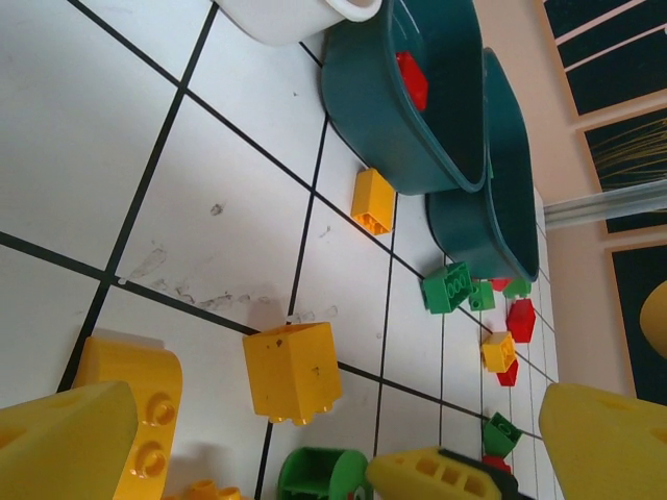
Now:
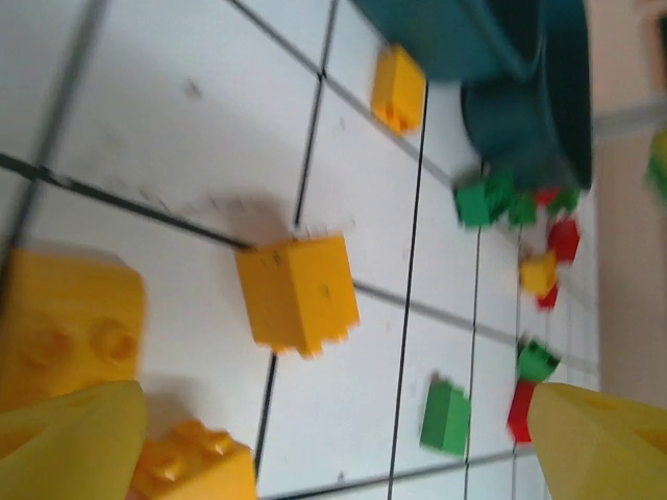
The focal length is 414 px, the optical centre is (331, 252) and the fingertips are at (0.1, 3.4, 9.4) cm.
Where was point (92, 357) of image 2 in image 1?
[145, 423]
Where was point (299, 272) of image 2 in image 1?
[296, 354]
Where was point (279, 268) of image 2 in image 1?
[279, 350]
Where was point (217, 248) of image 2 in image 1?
[230, 334]
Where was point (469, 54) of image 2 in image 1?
[429, 176]
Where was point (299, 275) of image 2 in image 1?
[295, 356]
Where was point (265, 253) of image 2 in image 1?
[267, 338]
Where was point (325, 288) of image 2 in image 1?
[316, 367]
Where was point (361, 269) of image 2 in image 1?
[342, 350]
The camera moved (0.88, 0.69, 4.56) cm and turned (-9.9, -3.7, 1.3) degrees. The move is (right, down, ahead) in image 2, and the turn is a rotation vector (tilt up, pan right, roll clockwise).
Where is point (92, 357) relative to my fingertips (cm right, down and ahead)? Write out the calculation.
Match in image 1: (145, 423)
Lens distortion: small
With the camera's turn undone = (145, 423) rotated by (9.9, 3.7, -1.3) degrees = (188, 344)
Parallax in x = 188 - 92 = 96 px
Pixels from centre = 188 - 331 = -143 px
Depth = (focal length × move right - pixels from centre × move ahead) / parallax = (414 × 0.88 - (-143) × 4.56) / 96 = (364.32 - (-652.08)) / 96 = 1016.4 / 96 = 10.6 cm
Right of the camera = (x - centre x) × depth / focal length = (92 - 331) × 10.6 / 414 = -6.1 cm
Down from the camera = (y - centre y) × depth / focal length = (357 - 252) × 10.6 / 414 = 2.7 cm
From the fingertips = (right, down, depth) - fingertips = (-6.1, 2.7, 10.6) - (0.1, 3.4, 9.4) = (-6.2, -0.7, 1.2) cm
If I closed now, would that point be between the fingertips? no
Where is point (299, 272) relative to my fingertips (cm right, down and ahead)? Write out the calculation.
Match in image 1: (296, 354)
Lens distortion: small
With the camera's turn undone = (296, 354) rotated by (9.9, 3.7, -1.3) degrees = (325, 281)
Parallax in x = 325 - 299 = 26 px
Pixels from centre = 325 - 331 = -6 px
Depth = (focal length × move right - pixels from centre × move ahead) / parallax = (414 × 0.88 - (-6) × 4.56) / 26 = (364.32 - (-27.36)) / 26 = 391.68 / 26 = 15.1 cm
Right of the camera = (x - centre x) × depth / focal length = (299 - 331) × 15.1 / 414 = -1.2 cm
Down from the camera = (y - centre y) × depth / focal length = (272 - 252) × 15.1 / 414 = 0.7 cm
From the fingertips = (right, down, depth) - fingertips = (-1.2, 0.7, 15.1) - (0.1, 3.4, 9.4) = (-1.3, -2.7, 5.7) cm
If I closed now, would that point be between the fingertips? no
